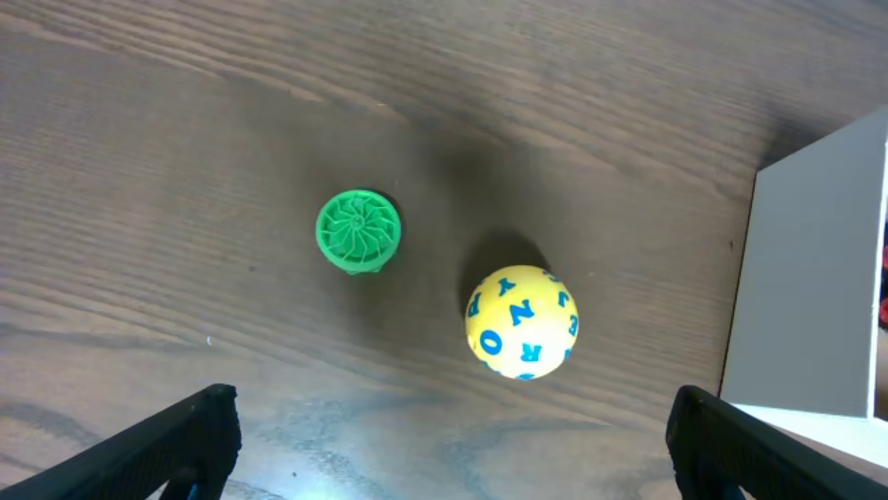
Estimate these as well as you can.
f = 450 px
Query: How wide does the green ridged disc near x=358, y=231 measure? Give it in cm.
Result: 5.2 cm.
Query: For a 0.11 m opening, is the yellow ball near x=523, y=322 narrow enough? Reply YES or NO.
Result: YES.
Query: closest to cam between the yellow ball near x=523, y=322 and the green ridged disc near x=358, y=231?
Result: The yellow ball.
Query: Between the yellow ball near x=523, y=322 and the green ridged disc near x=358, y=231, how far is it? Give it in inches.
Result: 4.5 in.
